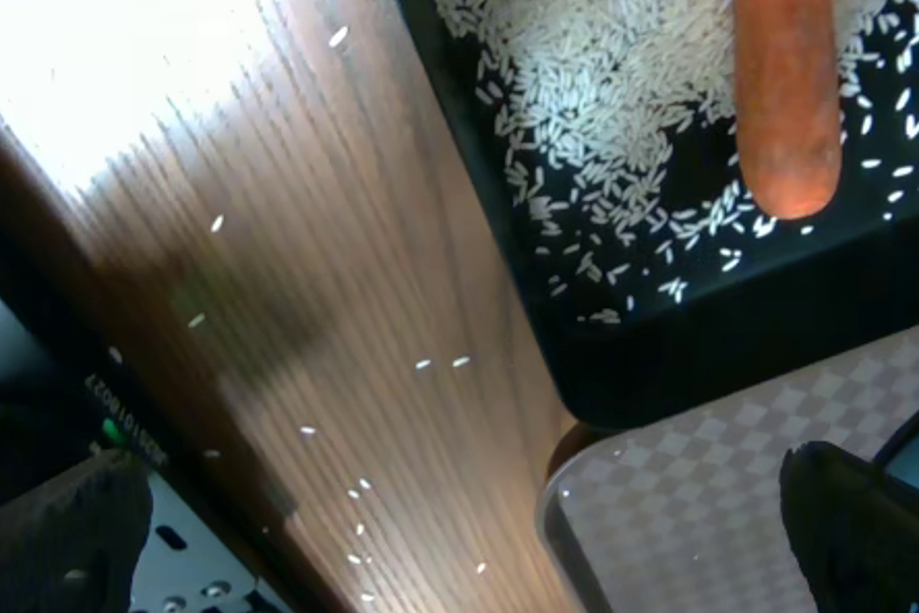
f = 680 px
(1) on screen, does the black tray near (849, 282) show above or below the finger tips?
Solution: The black tray near (849, 282) appears above the finger tips in the shot.
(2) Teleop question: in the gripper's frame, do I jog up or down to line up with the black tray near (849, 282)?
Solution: Shift down.
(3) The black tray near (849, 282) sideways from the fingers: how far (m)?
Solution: About 0.139 m right.
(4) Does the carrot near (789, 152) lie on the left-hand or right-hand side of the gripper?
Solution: Right for the carrot near (789, 152).
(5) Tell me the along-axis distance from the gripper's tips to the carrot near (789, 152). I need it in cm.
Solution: Around 11.5 cm to go.
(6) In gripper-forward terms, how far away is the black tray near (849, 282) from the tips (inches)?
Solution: Roughly 5.5 in.
